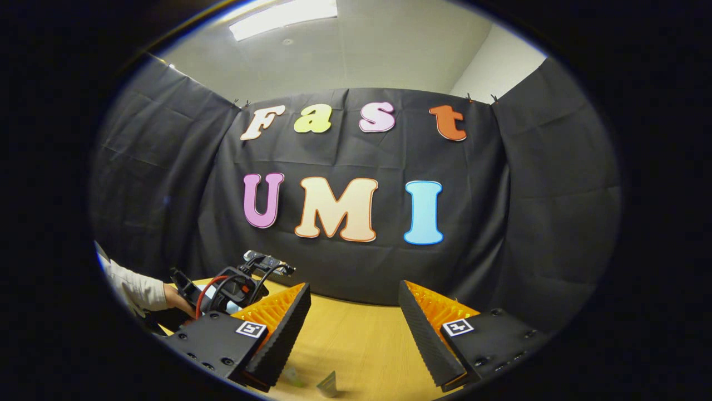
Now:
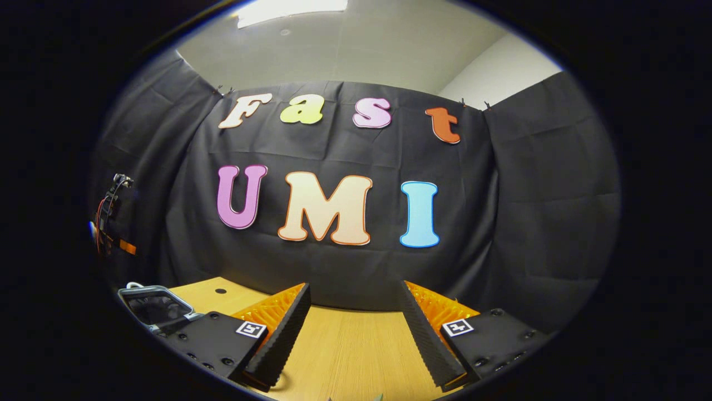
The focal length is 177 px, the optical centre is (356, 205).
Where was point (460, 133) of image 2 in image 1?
[466, 130]
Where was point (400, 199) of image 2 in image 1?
[405, 198]
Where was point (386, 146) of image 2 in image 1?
[391, 148]
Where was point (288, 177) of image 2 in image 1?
[303, 182]
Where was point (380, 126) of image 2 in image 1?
[384, 130]
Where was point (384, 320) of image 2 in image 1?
[390, 315]
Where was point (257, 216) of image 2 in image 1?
[277, 217]
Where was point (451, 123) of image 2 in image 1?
[457, 120]
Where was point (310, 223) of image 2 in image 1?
[322, 222]
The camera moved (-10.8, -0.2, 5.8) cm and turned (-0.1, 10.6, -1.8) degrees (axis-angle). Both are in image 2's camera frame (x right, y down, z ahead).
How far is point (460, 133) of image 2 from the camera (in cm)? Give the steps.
Match in image 1: (466, 130)
Lens distortion: too large to triangulate
Estimated depth ≈ 78.6 cm
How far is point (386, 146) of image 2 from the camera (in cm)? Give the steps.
Match in image 1: (391, 148)
Lens distortion: too large to triangulate
Estimated depth ≈ 75.0 cm
